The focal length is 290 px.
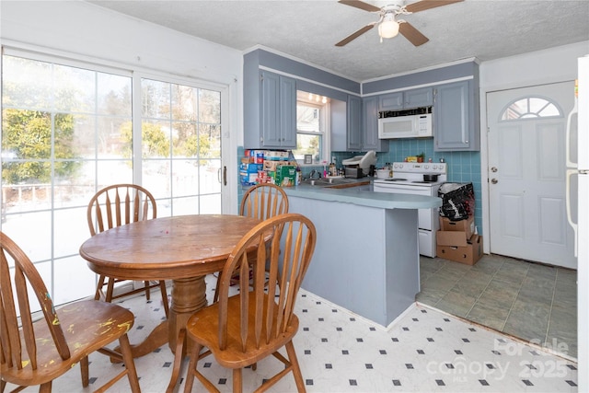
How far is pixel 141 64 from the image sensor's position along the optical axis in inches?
98.7

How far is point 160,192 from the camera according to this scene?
108 inches

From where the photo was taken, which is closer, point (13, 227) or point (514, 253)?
point (13, 227)

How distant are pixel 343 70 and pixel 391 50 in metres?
0.79

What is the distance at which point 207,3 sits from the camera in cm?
223

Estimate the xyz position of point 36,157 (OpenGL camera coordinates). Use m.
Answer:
(-1.87, 0.28, -2.11)

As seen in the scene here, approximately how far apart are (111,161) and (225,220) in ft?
4.10

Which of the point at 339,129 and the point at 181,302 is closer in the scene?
the point at 181,302

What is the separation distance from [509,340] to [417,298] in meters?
0.68

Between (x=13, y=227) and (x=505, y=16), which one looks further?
(x=505, y=16)

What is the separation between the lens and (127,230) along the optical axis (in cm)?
174

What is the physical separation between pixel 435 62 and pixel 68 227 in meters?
4.17

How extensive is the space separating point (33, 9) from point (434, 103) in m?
3.98

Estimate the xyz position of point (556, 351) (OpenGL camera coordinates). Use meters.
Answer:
(1.59, -0.94, -1.77)

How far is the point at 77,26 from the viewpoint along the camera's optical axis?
219 cm

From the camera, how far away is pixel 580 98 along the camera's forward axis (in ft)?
4.37

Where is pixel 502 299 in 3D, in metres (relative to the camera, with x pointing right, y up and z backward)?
(1.74, -0.86, -2.44)

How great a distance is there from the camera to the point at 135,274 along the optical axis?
1.18 metres

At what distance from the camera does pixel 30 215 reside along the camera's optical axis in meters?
2.12

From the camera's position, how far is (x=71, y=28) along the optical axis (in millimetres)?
2166

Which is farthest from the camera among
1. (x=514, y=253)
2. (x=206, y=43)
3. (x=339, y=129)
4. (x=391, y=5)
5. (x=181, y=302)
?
(x=339, y=129)

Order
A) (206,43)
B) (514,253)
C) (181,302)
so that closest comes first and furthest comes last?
(181,302), (206,43), (514,253)

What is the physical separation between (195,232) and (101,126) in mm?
1473
